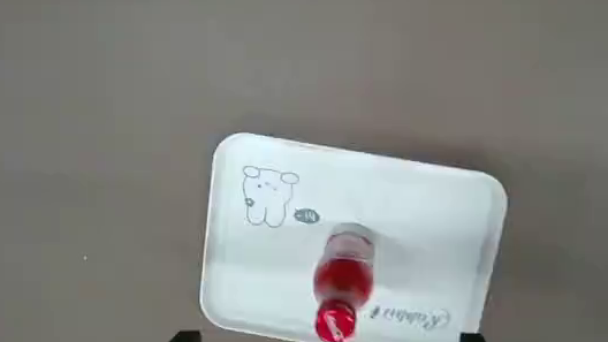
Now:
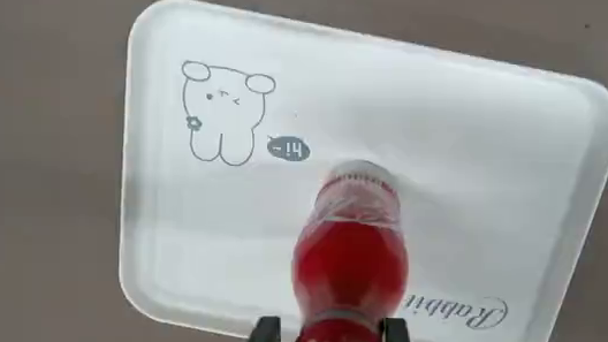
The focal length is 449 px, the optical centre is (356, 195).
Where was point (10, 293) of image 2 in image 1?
[127, 312]
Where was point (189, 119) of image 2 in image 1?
[246, 199]
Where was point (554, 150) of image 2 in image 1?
[469, 214]
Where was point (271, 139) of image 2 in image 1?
[296, 211]
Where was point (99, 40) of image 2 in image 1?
[195, 155]
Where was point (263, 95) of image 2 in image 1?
[291, 184]
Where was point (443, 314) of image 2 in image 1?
[408, 321]
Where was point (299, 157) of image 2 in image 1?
[313, 221]
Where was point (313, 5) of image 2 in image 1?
[321, 134]
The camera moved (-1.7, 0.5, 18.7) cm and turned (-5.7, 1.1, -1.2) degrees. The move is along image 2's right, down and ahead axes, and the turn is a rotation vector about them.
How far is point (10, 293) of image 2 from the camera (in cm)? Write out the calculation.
In image 1: (127, 312)
Lens distortion: small
With the camera's turn undone = (127, 312) rotated by (5.7, -1.1, 1.2) degrees = (119, 261)
Parallax in x = 119 − 10 = 109 px
Pixels from centre = 119 − 356 = -237 px
Depth = (focal length × move right − pixels from centre × move ahead) ÷ parallax = (449 × (-1.7) − (-237) × 18.7) ÷ 109 = (-763.3 − (-4431.9)) ÷ 109 = 3668.6 ÷ 109 = 33.7 cm
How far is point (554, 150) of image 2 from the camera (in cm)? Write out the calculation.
In image 1: (469, 214)
Lens distortion: small
With the camera's turn undone = (469, 214) rotated by (5.7, -1.1, 1.2) degrees = (460, 172)
Parallax in x = 460 − 554 = -94 px
Pixels from centre = 460 − 356 = 104 px
Depth = (focal length × move right − pixels from centre × move ahead) ÷ parallax = (449 × (-1.7) − 104 × 18.7) ÷ (-94) = (-763.3 − 1944.8) ÷ (-94) = -2708.1 ÷ (-94) = 28.8 cm
